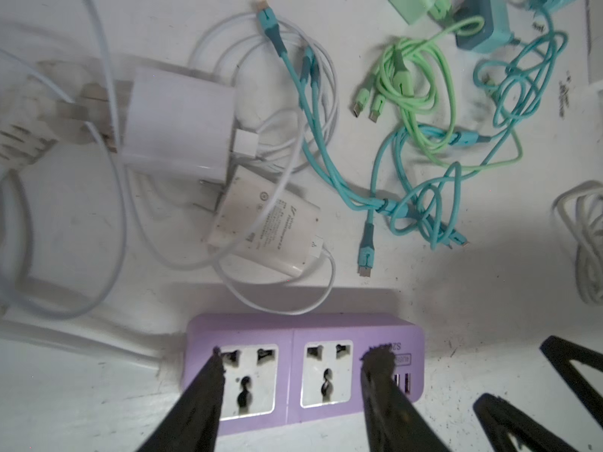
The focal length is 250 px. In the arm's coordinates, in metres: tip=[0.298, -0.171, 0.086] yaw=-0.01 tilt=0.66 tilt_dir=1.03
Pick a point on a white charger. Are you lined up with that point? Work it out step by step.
White charger: at (267, 231)
Where the gripper would land, going straight down: (255, 328)
Gap right in the picture ≈ 0.007 m
Gap up in the picture ≈ 0.050 m
Picture right, in the arm's axes = (cos(yaw), sin(yaw)) = (cos(-0.01), sin(-0.01)) = (1.000, -0.010)
Picture up, in the arm's axes = (-sin(yaw), cos(yaw)) = (0.010, 1.000)
Move = gap right × picture right + gap up × picture up = 0.007 × (1.000, -0.010) + 0.050 × (0.010, 1.000) = (0.007, 0.050) m
Target = tip + move = (0.298, -0.171) + (0.007, 0.050) = (0.305, -0.121) m
Length of the move = √(0.007² + 0.050²) = 0.050 m
Lined up (within 0.02 m)? 0.050 ≥ 0.02, so no
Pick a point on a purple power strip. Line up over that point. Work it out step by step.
Purple power strip: at (294, 327)
Where the gripper would land, going straight down: (255, 328)
Gap right in the picture ≈ 0.024 m
Gap up in the picture ≈ -0.003 m
Picture right, in the arm's axes = (cos(yaw), sin(yaw)) = (cos(-0.01), sin(-0.01)) = (1.000, -0.010)
Picture up, in the arm's axes = (-sin(yaw), cos(yaw)) = (0.010, 1.000)
Move = gap right × picture right + gap up × picture up = 0.024 × (1.000, -0.010) + (-0.003) × (0.010, 1.000) = (0.024, -0.003) m
Target = tip + move = (0.298, -0.171) + (0.024, -0.003) = (0.322, -0.174) m
Length of the move = √(0.024² + (-0.003)²) = 0.024 m
Lined up before the move (within 0.02 m)? 0.024 ≥ 0.02, so no
